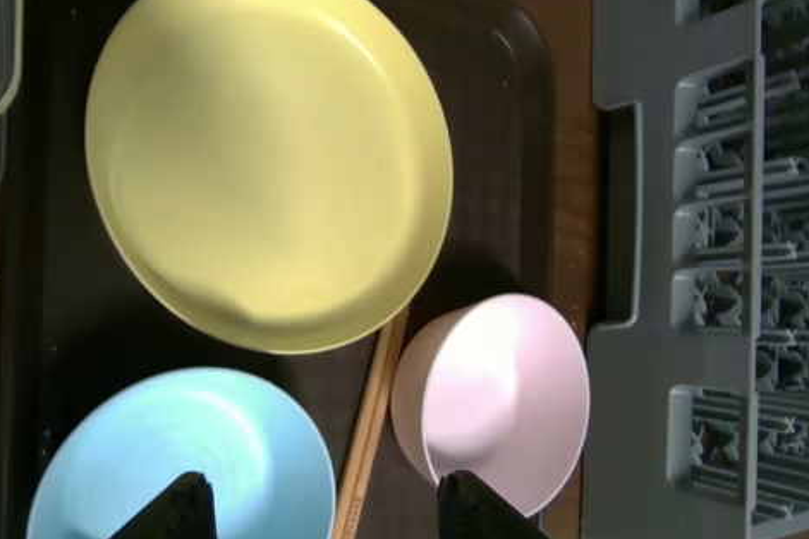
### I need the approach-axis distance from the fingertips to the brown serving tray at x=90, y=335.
138 mm

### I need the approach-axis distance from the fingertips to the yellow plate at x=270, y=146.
211 mm

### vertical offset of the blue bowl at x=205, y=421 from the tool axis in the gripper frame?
down 92 mm

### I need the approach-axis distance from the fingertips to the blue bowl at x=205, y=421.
138 mm

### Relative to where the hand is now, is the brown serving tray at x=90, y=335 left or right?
left

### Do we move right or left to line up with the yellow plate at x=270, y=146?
left

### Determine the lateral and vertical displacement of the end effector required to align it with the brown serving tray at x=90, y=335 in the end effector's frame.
left 100 mm, down 46 mm

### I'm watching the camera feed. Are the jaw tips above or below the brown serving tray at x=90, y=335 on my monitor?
below

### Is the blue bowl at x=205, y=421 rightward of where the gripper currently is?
no

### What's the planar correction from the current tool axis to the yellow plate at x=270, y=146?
left 26 mm, up 20 mm

